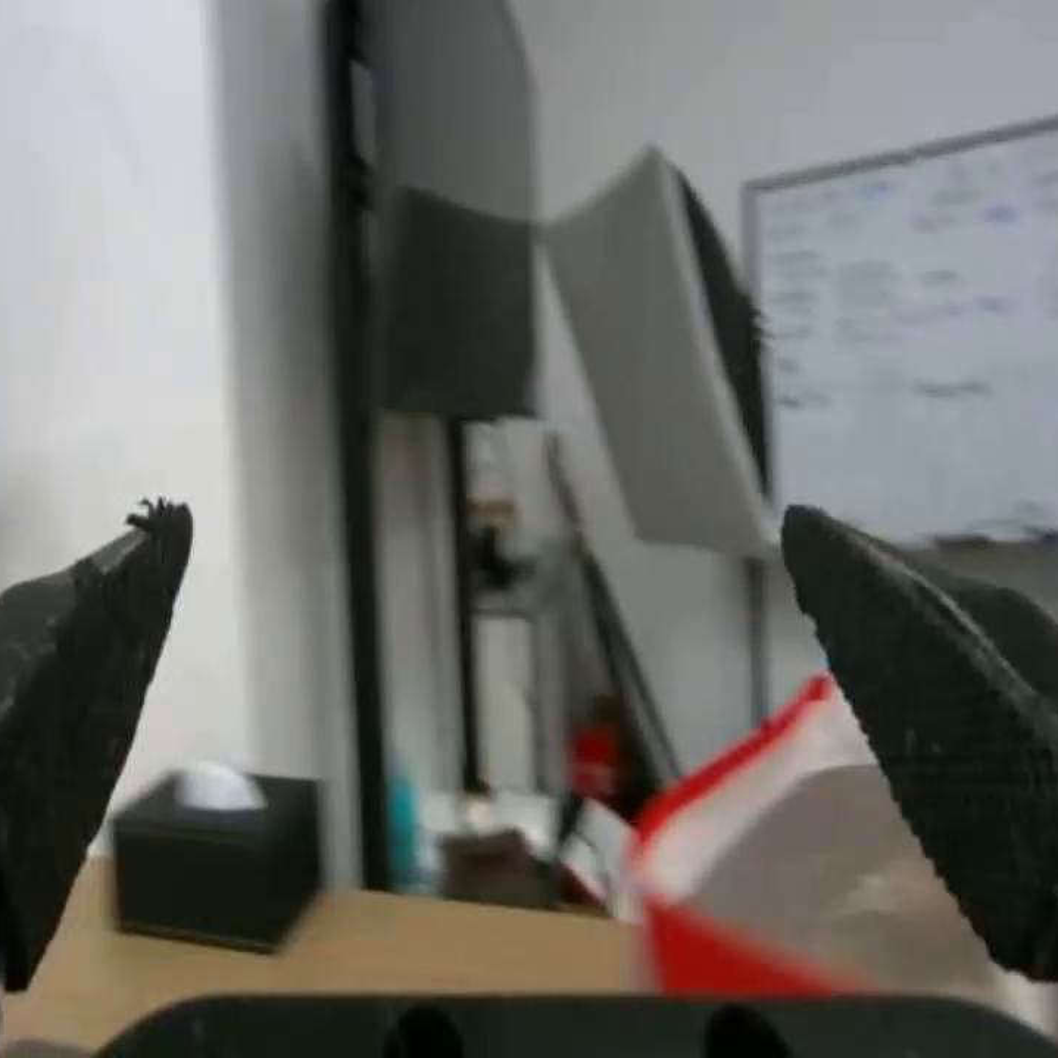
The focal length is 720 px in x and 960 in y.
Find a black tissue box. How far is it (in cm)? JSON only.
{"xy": [227, 879], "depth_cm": 72.0}
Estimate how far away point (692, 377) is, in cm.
164.5
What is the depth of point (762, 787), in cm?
22.7
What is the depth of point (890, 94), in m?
2.558
